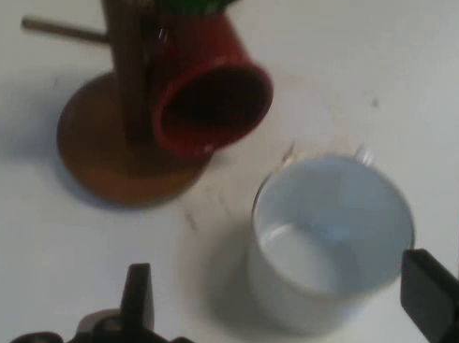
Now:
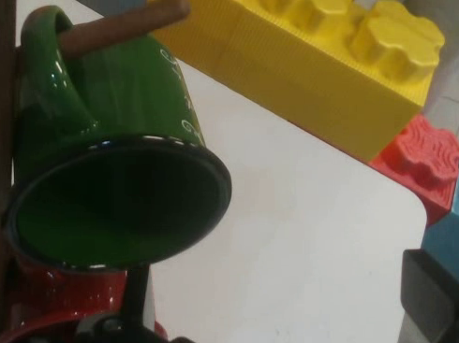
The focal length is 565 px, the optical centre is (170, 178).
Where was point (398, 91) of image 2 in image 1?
out of view
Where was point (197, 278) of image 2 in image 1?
[286, 74]
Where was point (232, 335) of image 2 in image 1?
[327, 105]
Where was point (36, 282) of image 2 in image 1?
[168, 62]
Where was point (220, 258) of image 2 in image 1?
[300, 55]
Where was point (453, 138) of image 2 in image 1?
out of view
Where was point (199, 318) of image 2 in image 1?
[297, 100]
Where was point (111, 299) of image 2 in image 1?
[224, 55]
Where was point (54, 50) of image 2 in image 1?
out of view
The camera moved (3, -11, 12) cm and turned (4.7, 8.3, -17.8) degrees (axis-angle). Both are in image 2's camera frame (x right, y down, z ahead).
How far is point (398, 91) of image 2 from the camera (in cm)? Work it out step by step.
Match in image 1: out of view, so can't triangulate
Depth: about 81.5 cm
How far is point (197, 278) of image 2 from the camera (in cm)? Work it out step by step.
Match in image 1: (286, 74)
Lens distortion: small
With the camera's turn undone = (286, 74) rotated by (-4.7, -8.3, 17.8) degrees = (221, 149)
Disparity in y = 149 - 278 = -129 px
Pixels from centre = 149 - 178 = -29 px
Depth = (focal length * move down - pixels from centre * move ahead) / disparity = (565 * (-11) - (-29) * 12) / (-129) = (-6215 - (-348)) / (-129) = -5867 / (-129) = 45.5 cm
